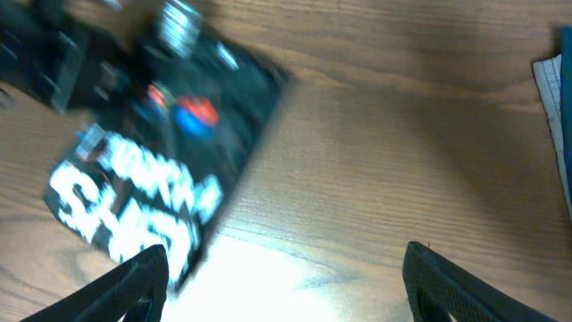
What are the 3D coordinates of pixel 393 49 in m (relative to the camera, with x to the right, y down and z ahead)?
(0.109, -0.113, 0.296)

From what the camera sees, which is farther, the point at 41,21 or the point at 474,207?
the point at 474,207

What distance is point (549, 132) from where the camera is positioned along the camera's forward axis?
0.277 meters

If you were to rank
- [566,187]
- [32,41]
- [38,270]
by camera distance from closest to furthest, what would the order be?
[32,41]
[566,187]
[38,270]

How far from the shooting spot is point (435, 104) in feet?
0.942

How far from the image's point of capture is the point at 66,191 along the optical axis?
0.291 metres

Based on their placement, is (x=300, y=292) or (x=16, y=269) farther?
(x=16, y=269)

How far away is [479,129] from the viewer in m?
0.282

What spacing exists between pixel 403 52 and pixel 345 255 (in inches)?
8.24

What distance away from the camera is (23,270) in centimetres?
29.7

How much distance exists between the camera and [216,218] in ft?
0.948

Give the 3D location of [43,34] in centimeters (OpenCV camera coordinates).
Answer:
(-16.6, -8.7, 19.7)

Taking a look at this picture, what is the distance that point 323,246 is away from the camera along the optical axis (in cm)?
28.0

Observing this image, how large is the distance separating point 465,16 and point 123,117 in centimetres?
36.1

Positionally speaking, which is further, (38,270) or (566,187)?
(38,270)

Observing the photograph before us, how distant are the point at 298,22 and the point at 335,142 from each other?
13.3 centimetres

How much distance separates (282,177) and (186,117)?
0.367ft

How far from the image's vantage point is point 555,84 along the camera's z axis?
271 millimetres

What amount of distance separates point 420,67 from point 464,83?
0.146ft

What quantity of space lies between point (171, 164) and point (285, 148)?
11.3 centimetres

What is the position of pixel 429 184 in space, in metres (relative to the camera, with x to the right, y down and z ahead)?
(0.137, 0.022, 0.279)

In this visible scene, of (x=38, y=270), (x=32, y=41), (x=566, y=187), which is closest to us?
(x=32, y=41)

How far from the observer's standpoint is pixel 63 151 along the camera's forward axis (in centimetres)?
30.8
